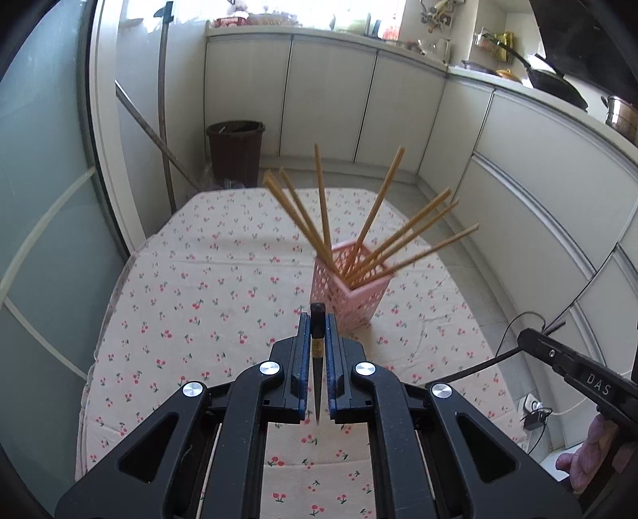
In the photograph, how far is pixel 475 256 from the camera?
920 mm

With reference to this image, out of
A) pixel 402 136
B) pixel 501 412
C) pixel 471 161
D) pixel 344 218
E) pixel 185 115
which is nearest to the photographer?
pixel 501 412

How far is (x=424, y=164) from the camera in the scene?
49.36 inches

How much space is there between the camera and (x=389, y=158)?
4.130ft

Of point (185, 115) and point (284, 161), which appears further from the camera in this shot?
point (284, 161)

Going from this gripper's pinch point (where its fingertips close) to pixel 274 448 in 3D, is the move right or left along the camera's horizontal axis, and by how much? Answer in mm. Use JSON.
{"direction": "left", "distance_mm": 49}

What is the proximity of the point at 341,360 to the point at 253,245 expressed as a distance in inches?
14.55

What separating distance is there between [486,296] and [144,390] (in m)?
1.051

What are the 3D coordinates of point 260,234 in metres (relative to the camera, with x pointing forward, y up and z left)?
(0.445, 0.048, 0.109)

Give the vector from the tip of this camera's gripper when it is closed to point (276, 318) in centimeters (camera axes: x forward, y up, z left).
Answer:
(20.5, -4.5, 5.9)

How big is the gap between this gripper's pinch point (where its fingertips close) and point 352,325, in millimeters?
203

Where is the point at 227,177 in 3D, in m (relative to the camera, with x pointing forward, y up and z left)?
(0.956, 0.357, 0.390)

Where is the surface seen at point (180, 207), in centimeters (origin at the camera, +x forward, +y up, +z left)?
(86.6, 21.8, 55.8)

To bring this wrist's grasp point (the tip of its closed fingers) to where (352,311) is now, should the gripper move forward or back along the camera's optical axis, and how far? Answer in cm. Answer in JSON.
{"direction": "forward", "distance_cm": 15.8}

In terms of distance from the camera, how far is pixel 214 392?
0.239 ft

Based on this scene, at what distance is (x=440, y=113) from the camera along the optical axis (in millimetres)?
1019

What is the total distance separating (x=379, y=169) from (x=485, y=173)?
0.642 m

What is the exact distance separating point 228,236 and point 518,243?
88.9cm

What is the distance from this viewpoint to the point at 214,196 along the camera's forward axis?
0.538 meters

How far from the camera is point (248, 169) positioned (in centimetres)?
96.7

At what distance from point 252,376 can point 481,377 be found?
38.0 cm

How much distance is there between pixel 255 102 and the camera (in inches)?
38.12

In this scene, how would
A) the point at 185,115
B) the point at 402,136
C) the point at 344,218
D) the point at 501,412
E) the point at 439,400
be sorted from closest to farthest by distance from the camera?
the point at 439,400 < the point at 501,412 < the point at 344,218 < the point at 185,115 < the point at 402,136

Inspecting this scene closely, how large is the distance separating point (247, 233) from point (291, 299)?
166 millimetres

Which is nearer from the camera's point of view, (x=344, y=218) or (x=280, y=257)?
(x=280, y=257)

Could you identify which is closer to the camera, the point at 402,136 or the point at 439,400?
the point at 439,400

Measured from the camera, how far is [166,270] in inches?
14.22
